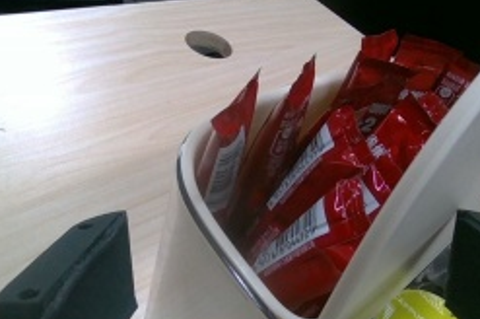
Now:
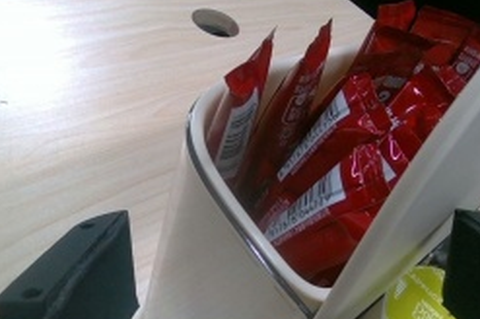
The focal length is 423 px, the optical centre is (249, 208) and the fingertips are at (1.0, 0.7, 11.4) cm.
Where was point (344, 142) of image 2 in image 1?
[329, 176]
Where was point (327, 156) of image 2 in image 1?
[312, 188]
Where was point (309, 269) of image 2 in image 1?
[295, 300]
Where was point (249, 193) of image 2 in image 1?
[240, 221]
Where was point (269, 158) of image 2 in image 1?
[258, 188]
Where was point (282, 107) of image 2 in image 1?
[270, 140]
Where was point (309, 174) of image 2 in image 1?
[296, 205]
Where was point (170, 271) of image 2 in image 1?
[165, 294]
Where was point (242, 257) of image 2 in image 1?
[230, 287]
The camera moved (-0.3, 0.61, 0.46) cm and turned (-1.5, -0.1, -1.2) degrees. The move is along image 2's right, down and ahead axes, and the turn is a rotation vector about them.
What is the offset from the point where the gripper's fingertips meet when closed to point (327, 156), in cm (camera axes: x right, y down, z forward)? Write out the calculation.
Same point in image 1: (312, 188)
Lens distortion: small
Without the rotation = (312, 188) rotated by (1.5, 0.1, 1.2) degrees = (313, 178)
Parallax in y = 178 − 156 = 22 px
Pixels from centre = 178 − 208 = -30 px
Depth = (focal length × move down − pixels from centre × move ahead) / parallax = (423 × 0.61 − (-30) × 0.46) / 22 = (258.03 − (-13.8)) / 22 = 271.83 / 22 = 12.4 cm
Right of the camera = (x − centre x) × depth / focal length = (327 − 249) × 12.4 / 423 = 2.3 cm
Down from the camera = (y − centre y) × depth / focal length = (156 − 208) × 12.4 / 423 = -1.5 cm
Offset = (right, down, depth) − fingertips = (2.3, -1.5, 12.4) − (1.0, 0.7, 11.4) = (1.3, -2.2, 1.0) cm
Is that point where the fingertips would close? no
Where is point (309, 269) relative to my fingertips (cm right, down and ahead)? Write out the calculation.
Same point in image 1: (295, 300)
Lens distortion: small
Without the rotation = (295, 300) rotated by (1.5, 0.1, 1.2) degrees = (294, 289)
Parallax in y = 289 − 269 = 20 px
Pixels from centre = 289 − 208 = 81 px
Depth = (focal length × move down − pixels from centre × move ahead) / parallax = (423 × 0.61 − 81 × 0.46) / 20 = (258.03 − 37.26) / 20 = 220.77 / 20 = 11.0 cm
Right of the camera = (x − centre x) × depth / focal length = (309 − 249) × 11.0 / 423 = 1.6 cm
Down from the camera = (y − centre y) × depth / focal length = (269 − 208) × 11.0 / 423 = 1.6 cm
Offset = (right, down, depth) − fingertips = (1.6, 1.6, 11.0) − (1.0, 0.7, 11.4) = (0.6, 0.9, -0.4) cm
Is that point where the fingertips would close? yes
